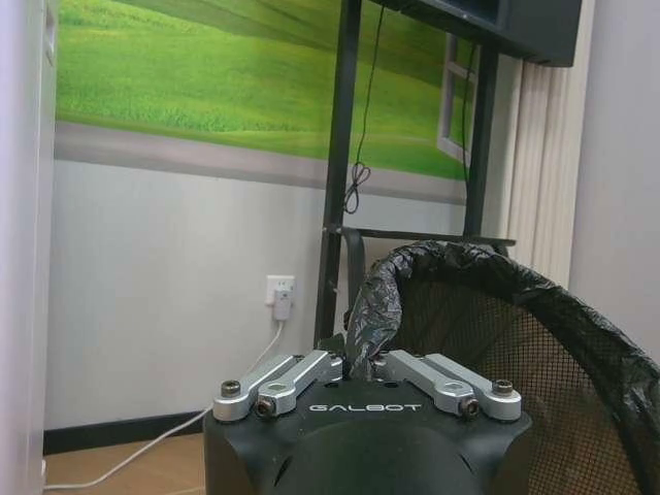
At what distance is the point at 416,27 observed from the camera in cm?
127.9

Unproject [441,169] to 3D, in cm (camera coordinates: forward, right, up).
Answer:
(138.3, 37.7, 28.6)

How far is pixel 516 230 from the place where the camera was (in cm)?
135.9

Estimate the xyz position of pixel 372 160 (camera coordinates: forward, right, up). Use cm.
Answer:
(126.2, 12.9, 28.9)

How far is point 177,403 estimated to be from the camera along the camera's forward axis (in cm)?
107.5

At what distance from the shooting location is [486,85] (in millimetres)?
1277

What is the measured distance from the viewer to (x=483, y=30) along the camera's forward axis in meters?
1.10

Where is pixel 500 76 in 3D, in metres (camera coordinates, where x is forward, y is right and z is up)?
(1.362, 0.572, 0.598)

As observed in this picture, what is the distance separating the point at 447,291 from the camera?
28.2 centimetres

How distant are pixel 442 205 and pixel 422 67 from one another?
0.46 meters

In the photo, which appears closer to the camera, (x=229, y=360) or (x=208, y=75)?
(x=208, y=75)

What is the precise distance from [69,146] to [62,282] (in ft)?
1.02

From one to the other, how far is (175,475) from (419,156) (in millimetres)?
1128

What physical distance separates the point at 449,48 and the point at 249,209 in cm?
87.0

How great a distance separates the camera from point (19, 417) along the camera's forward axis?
53.4 cm

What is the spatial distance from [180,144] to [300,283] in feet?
1.62

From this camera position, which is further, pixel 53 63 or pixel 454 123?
pixel 454 123

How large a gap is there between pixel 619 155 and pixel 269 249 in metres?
1.24

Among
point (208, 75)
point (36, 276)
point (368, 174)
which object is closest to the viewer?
point (36, 276)

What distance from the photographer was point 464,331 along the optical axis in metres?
0.29

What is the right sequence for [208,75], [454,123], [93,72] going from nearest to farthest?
[93,72]
[208,75]
[454,123]

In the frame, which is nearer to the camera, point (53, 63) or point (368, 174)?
point (53, 63)

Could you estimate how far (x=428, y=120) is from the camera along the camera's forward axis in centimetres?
133.8
